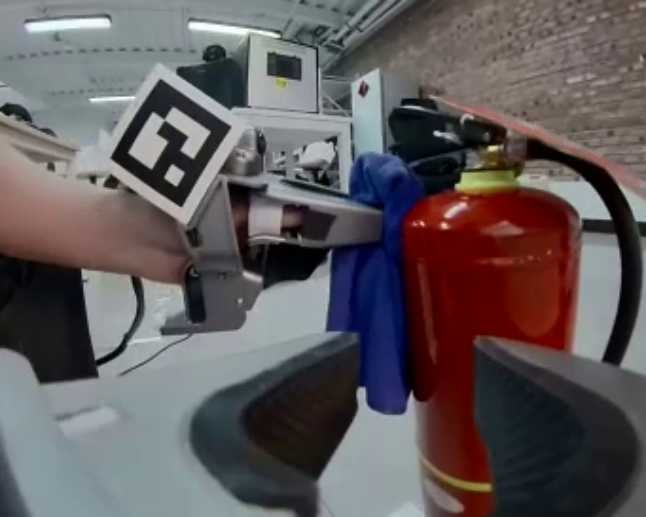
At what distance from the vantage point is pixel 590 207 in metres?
1.316

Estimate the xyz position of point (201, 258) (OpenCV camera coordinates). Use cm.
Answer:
(-7.0, 0.1, 17.2)

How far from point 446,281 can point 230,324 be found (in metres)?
0.148

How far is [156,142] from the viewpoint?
146 millimetres

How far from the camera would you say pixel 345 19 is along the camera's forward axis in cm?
322.8

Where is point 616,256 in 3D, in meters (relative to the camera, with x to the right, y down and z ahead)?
(1.353, 0.070, 0.903)

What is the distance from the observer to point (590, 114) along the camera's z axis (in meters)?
1.148

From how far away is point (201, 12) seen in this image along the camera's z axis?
278.3cm

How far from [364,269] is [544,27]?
244.5 cm

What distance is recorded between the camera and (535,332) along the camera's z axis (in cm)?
13.3

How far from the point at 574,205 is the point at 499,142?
6.668 feet

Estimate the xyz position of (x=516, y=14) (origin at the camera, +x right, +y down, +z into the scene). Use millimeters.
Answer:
(1402, -1909, 1355)

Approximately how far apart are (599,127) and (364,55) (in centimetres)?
338.1

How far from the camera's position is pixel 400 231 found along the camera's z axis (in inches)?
7.20

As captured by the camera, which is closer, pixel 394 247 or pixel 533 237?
pixel 533 237

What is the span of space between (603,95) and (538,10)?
885mm

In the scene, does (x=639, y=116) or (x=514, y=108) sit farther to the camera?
(x=514, y=108)

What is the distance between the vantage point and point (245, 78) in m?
1.311

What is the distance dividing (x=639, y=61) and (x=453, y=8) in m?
1.867

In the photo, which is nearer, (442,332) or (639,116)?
(442,332)

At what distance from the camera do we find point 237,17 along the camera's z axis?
3.010m

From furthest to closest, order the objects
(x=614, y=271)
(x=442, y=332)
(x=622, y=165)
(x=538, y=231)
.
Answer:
(x=622, y=165) > (x=614, y=271) > (x=442, y=332) > (x=538, y=231)

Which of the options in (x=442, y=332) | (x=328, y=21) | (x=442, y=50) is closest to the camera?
(x=442, y=332)
